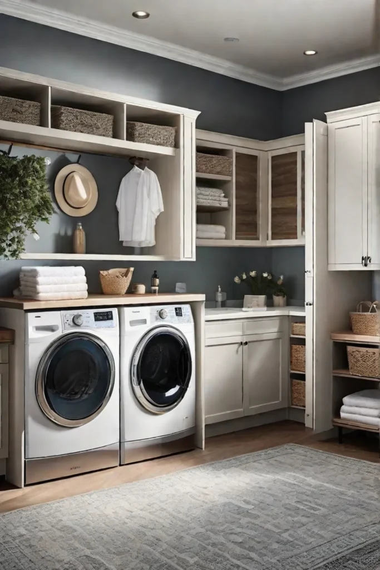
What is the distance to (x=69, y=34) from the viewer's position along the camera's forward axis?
14.2ft

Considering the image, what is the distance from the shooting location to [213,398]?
4.53 metres

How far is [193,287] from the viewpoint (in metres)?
5.12

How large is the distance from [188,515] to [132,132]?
255 centimetres

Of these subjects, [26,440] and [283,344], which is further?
[283,344]

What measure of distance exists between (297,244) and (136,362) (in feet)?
6.44

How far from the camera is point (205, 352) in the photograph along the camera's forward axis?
4500mm

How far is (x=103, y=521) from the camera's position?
2.99 meters

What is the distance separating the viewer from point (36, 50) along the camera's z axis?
415 centimetres

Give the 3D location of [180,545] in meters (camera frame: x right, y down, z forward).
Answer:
(-0.04, 1.15, 2.73)

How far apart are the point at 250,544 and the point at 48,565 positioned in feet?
2.87

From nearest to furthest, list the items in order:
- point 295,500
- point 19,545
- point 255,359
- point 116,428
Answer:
point 19,545 → point 295,500 → point 116,428 → point 255,359

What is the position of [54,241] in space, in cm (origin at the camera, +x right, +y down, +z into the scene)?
(-92, -30, 421)

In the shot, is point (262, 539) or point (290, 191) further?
point (290, 191)

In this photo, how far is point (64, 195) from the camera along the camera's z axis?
4.25 m

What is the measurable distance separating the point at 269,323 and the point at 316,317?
1.49 ft

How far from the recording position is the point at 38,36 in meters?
4.16

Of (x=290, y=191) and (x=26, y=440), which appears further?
(x=290, y=191)

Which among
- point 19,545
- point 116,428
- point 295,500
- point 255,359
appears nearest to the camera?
point 19,545

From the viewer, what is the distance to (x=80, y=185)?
4.28m

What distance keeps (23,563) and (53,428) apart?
3.48ft

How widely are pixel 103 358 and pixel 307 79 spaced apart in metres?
3.28

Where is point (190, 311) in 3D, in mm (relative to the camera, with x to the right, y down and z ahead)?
(4, 185, 4242)
